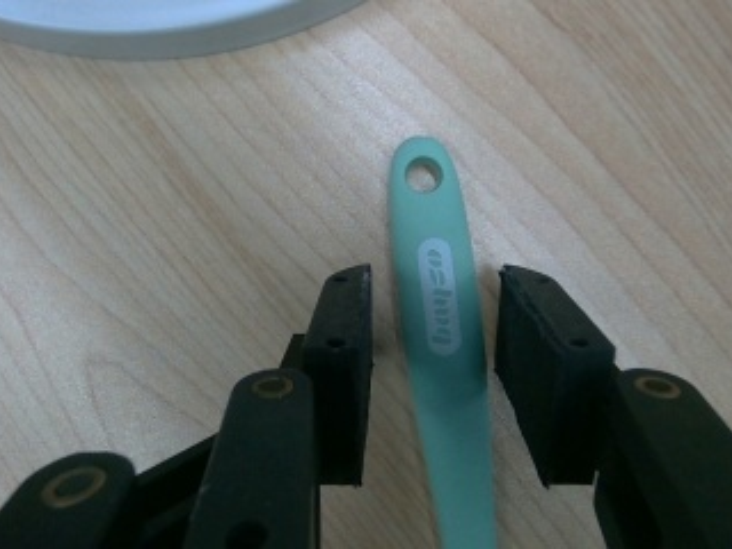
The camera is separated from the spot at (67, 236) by 114 millimetres.
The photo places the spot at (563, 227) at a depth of 110 millimetres.
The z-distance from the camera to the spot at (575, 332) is 71 millimetres.
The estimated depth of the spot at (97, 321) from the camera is 114 millimetres.
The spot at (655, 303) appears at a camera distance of 109 millimetres.
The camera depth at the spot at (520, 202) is 110 millimetres.
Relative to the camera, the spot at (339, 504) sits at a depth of 113 millimetres.
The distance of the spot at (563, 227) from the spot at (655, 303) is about 27 millimetres.
